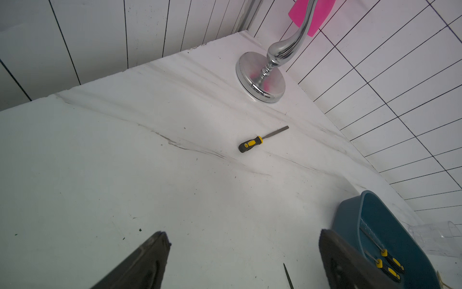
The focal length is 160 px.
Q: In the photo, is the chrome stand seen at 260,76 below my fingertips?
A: no
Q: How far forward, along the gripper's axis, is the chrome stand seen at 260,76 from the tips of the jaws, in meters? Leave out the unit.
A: 0.379
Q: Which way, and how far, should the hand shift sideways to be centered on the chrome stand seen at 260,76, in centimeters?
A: 6.1 right
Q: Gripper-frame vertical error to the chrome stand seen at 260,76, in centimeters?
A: 4.6 up
